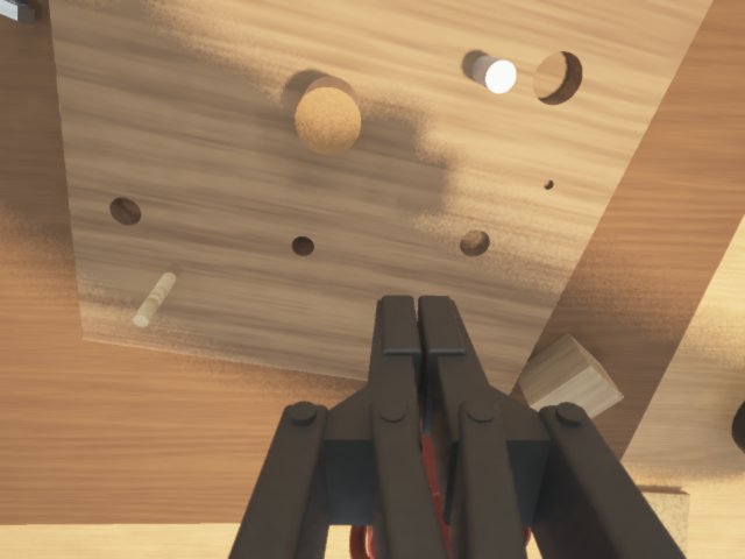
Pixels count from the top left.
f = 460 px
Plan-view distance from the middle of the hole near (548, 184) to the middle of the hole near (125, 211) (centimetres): 17.2
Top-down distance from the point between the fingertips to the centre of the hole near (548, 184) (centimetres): 6.6
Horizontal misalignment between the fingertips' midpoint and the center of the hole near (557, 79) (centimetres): 8.0
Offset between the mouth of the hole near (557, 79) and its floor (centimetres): 1.1
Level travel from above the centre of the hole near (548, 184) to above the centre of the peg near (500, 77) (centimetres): 5.3
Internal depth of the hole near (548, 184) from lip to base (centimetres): 0.4
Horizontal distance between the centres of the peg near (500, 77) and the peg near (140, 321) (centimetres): 15.3
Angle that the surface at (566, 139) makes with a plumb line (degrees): 90
